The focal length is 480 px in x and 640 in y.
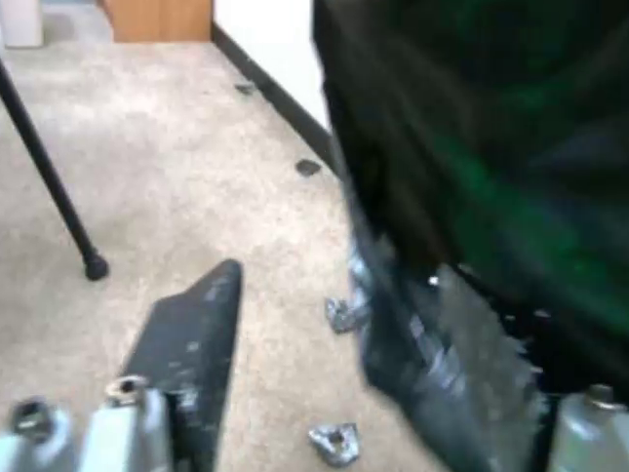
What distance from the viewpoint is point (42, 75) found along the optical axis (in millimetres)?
1253

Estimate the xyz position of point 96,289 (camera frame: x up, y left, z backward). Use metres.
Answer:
(-0.061, 0.332, -0.711)

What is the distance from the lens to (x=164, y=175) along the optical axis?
975 millimetres

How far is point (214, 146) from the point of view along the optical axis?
109.1 cm

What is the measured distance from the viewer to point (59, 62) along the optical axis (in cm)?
134.1

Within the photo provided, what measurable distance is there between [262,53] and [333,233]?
2.108 ft

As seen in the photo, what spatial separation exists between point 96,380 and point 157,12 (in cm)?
131.6

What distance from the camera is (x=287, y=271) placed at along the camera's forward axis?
0.80 metres

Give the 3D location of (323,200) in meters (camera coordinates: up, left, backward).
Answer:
(0.053, -0.017, -0.973)

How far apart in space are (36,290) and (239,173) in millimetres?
440

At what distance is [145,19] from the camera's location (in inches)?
64.89

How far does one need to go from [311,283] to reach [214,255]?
17.0 centimetres

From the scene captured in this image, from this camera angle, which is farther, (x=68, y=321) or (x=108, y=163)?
(x=108, y=163)

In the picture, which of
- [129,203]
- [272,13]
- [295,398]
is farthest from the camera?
[272,13]

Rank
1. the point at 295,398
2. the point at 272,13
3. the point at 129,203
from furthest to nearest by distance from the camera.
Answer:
the point at 272,13, the point at 129,203, the point at 295,398

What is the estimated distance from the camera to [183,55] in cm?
153.8

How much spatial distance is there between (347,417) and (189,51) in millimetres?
1228

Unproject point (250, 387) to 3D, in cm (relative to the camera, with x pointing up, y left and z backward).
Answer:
(-15.2, 8.6, -62.1)

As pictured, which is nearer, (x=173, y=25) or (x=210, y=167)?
(x=210, y=167)

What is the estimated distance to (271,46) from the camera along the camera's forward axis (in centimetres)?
132.3

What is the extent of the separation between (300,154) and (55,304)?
592mm

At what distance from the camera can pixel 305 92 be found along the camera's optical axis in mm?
1163
